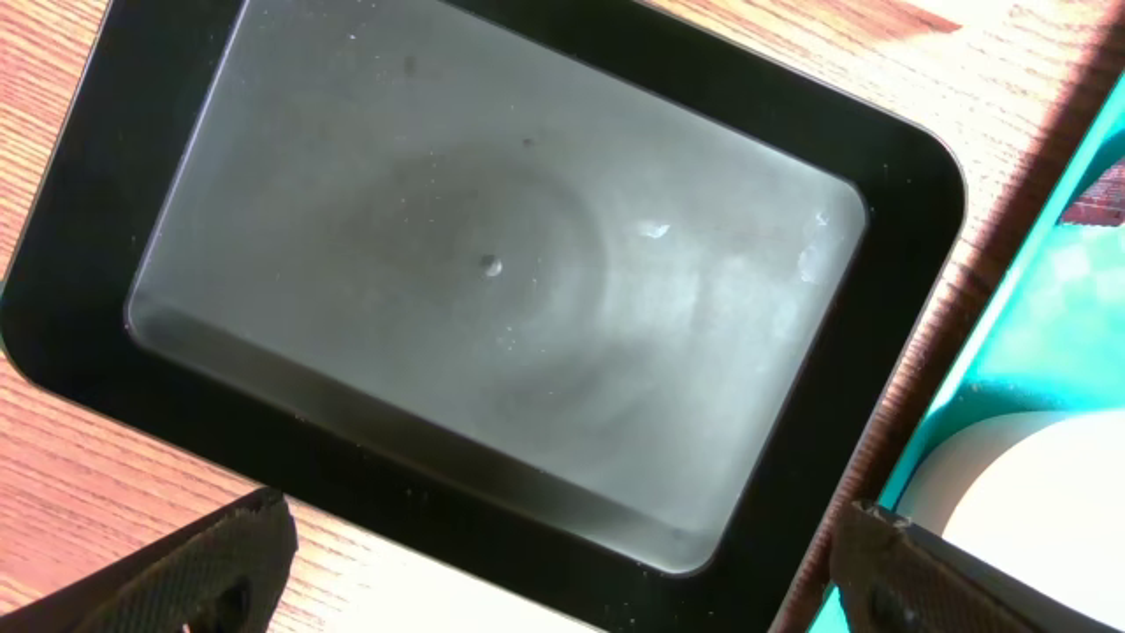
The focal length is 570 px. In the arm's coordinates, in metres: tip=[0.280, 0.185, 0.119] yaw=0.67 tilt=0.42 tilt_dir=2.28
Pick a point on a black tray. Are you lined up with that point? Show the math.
Black tray: at (405, 473)
Where the gripper would land: (566, 392)
Offset right in the picture ≈ -0.063 m
Offset up in the picture ≈ -0.033 m
Picture right, in the arm's axes = (cos(yaw), sin(yaw)) = (cos(0.67), sin(0.67)) = (0.784, 0.621)
Picture up, in the arm's axes = (-sin(yaw), cos(yaw)) = (-0.621, 0.784)
Move = offset right × picture right + offset up × picture up = -0.063 × (0.784, 0.621) + (-0.033) × (-0.621, 0.784) = (-0.029, -0.065) m
New position = tip + move = (0.280, 0.185) + (-0.029, -0.065) = (0.251, 0.120) m
Length of the move = √((-0.029)² + (-0.065)²) = 0.071 m
Lined up (within 0.02 m)? 0.071 ≥ 0.02, so no
